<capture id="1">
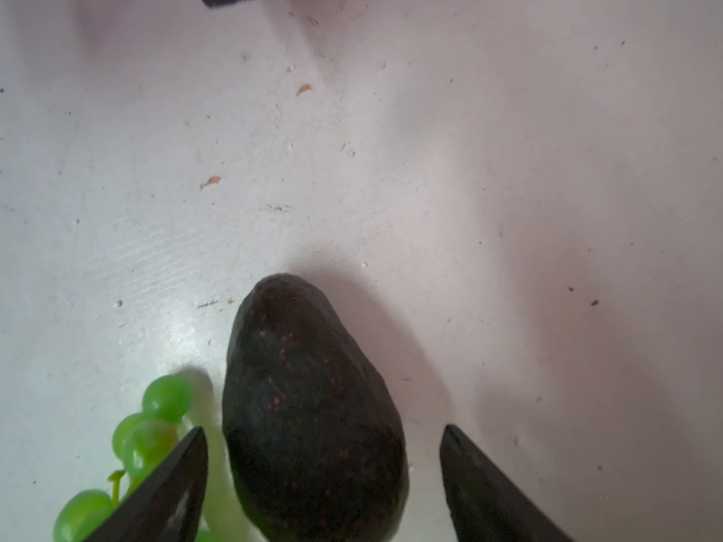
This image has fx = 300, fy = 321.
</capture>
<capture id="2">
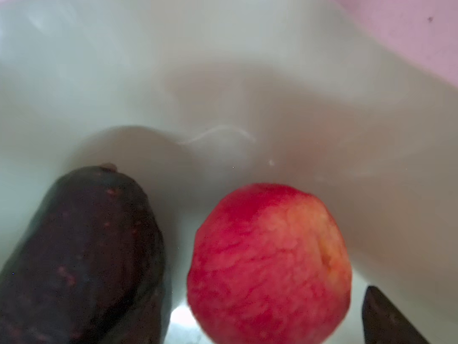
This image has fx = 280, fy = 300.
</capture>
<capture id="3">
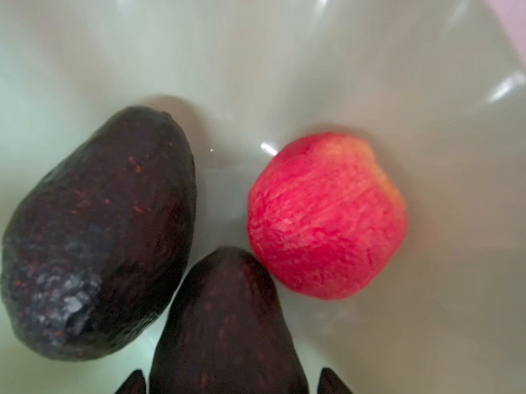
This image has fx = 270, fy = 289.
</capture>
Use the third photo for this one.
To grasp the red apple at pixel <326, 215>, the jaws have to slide right.
